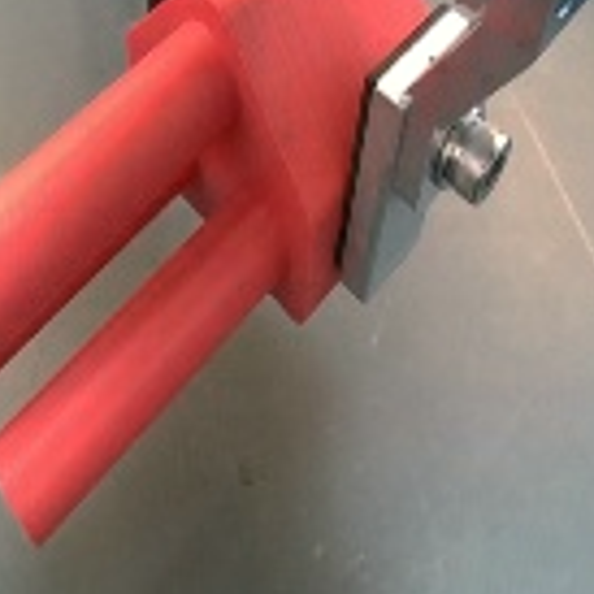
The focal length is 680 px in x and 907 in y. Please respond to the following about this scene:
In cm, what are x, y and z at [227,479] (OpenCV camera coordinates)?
(-1.9, 3.7, 18.4)

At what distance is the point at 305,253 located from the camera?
0.131m

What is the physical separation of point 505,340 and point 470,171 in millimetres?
104

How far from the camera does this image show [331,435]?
0.192 m

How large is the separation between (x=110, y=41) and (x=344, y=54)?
16.5cm

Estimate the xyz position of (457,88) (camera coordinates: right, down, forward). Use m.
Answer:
(0.026, -0.025, 0.113)

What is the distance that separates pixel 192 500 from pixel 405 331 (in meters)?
0.075

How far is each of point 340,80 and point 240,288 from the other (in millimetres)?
35

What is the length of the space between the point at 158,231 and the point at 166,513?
0.074m

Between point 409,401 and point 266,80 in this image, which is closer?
point 266,80

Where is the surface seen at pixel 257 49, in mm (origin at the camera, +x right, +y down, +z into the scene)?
(-7, -33, 119)

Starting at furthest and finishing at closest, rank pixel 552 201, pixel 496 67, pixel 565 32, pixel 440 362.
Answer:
pixel 565 32
pixel 552 201
pixel 440 362
pixel 496 67

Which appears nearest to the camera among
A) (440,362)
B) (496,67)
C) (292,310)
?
(496,67)

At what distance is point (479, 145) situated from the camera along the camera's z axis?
0.375 feet

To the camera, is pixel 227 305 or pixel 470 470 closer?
pixel 227 305

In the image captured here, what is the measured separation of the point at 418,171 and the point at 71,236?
0.059 m

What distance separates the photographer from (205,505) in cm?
18.0

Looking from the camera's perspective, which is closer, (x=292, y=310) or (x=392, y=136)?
(x=392, y=136)

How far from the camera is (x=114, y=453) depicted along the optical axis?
11.4 cm

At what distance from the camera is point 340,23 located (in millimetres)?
129

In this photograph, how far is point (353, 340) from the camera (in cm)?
20.7

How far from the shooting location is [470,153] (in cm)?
11.4

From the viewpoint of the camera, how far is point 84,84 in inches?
9.96
